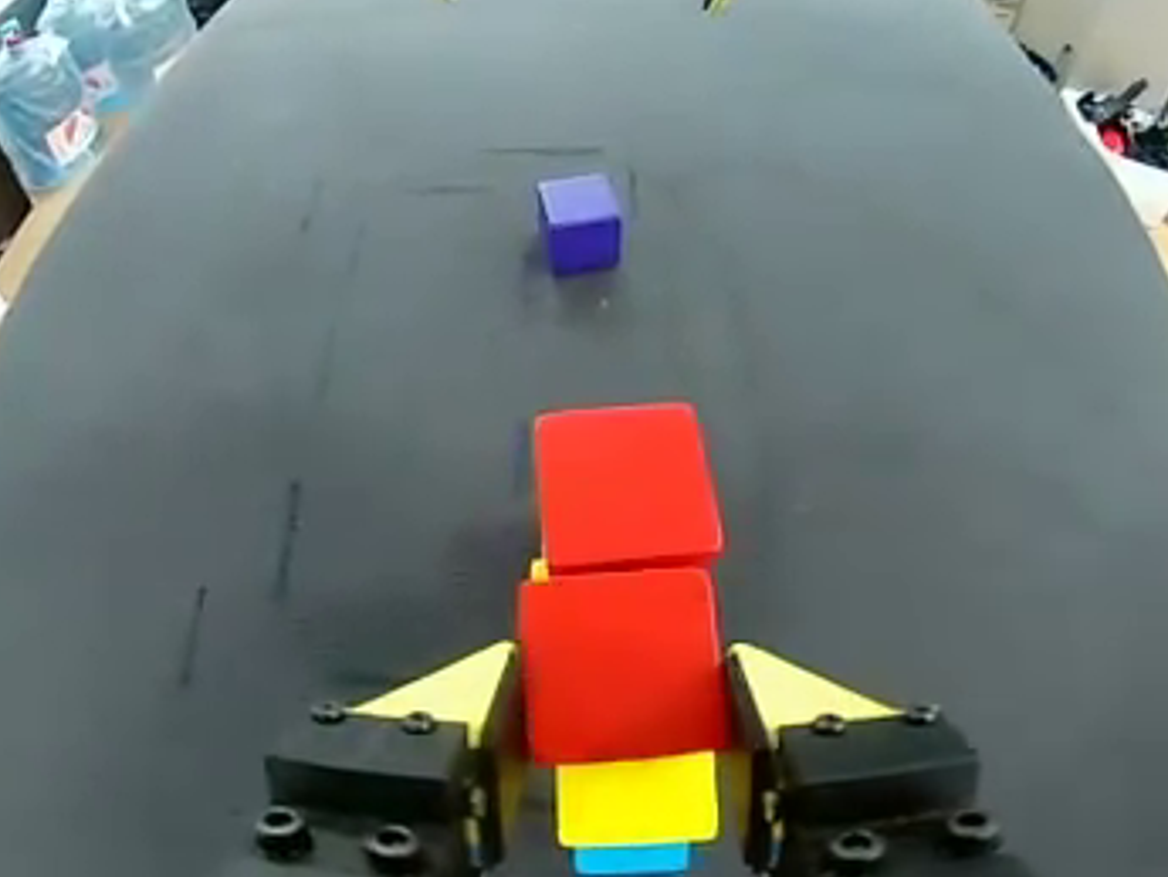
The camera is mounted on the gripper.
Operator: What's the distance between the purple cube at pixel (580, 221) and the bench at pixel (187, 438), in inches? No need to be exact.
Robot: 7
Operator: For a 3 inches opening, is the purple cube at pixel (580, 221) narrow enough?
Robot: yes
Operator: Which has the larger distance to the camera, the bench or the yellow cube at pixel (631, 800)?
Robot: bench
